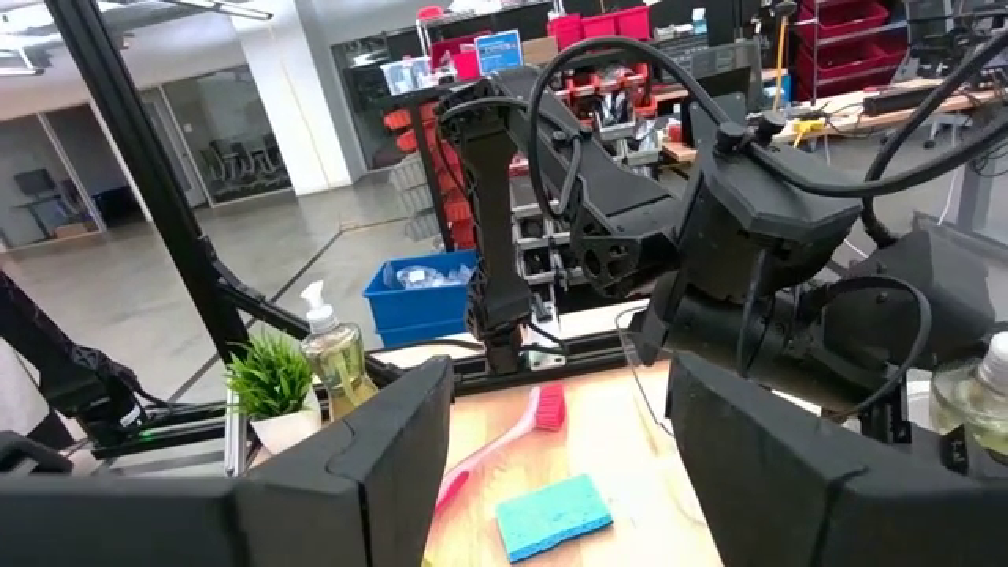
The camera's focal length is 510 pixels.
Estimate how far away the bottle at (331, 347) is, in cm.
51.0
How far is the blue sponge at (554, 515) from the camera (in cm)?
49.1
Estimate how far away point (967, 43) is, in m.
2.527
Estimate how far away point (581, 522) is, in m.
0.473
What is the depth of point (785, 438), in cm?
6.8
